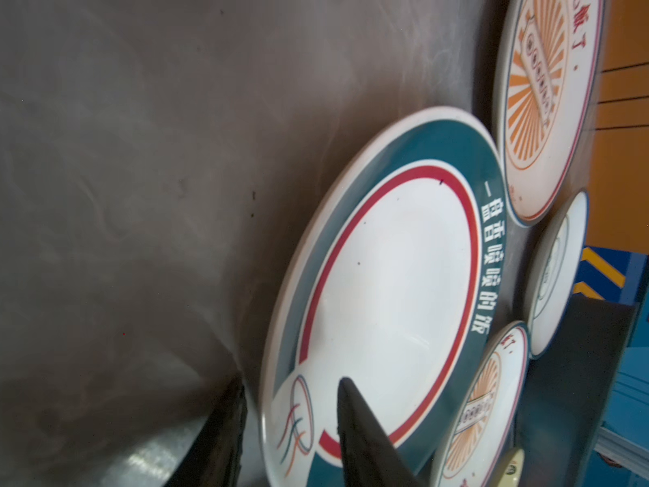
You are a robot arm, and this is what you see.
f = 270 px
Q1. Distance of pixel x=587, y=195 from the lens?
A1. 343 mm

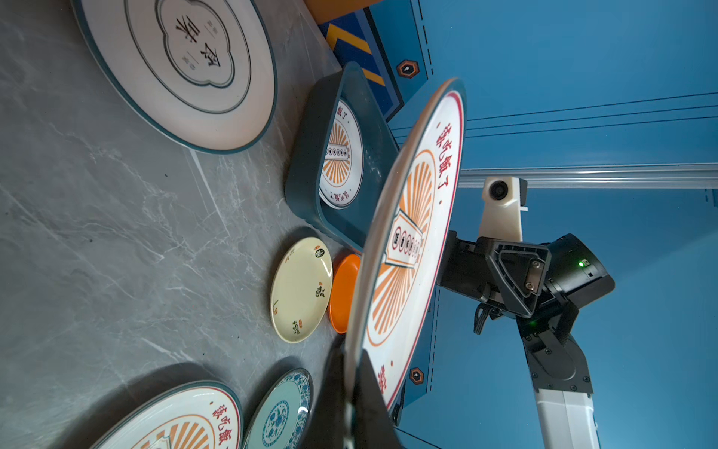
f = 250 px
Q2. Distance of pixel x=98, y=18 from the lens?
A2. 177 mm

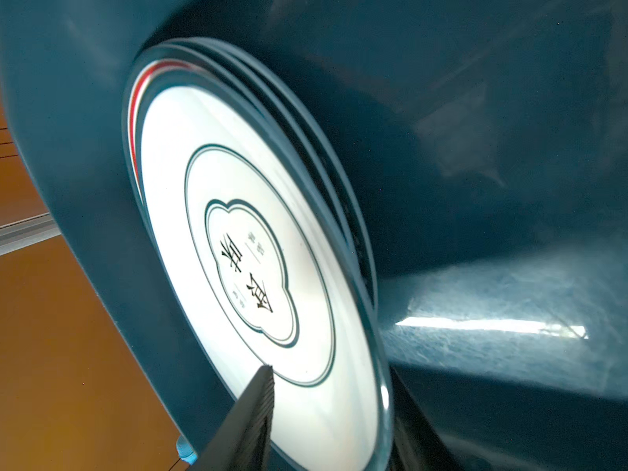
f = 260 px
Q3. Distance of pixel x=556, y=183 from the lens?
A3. 69 mm

